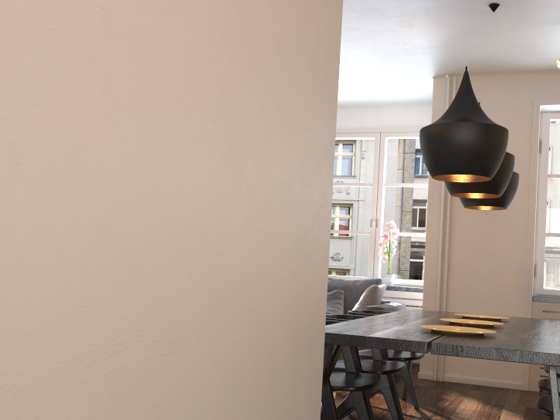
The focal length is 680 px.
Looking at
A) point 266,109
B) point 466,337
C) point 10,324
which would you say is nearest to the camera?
point 10,324

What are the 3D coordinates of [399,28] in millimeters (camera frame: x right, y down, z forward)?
(902, -1368, 5197)

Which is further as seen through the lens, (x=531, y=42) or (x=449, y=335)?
(x=531, y=42)

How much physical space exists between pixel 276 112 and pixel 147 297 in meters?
0.42

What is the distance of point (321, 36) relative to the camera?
1.23 m

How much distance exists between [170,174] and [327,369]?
93.6 inches

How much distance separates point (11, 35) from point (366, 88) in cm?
659

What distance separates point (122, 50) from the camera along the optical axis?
2.18 ft

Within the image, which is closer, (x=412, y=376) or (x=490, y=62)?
(x=490, y=62)

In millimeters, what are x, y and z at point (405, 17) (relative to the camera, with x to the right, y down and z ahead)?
(902, -1386, 4974)

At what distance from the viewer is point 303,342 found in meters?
1.18

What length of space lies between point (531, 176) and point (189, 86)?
569 centimetres

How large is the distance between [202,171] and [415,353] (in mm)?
3990

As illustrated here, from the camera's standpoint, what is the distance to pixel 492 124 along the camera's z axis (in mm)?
3085

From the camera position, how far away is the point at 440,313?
486 cm

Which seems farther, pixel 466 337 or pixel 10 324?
pixel 466 337

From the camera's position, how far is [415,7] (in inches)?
188

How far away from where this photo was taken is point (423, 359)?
6174 mm

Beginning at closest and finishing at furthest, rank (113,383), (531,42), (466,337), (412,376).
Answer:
(113,383) → (466,337) → (531,42) → (412,376)

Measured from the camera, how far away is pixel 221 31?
33.8 inches

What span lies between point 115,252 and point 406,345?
2230 mm

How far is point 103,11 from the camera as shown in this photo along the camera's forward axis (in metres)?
0.63

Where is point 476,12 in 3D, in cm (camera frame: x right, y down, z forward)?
(137, -137, 481)
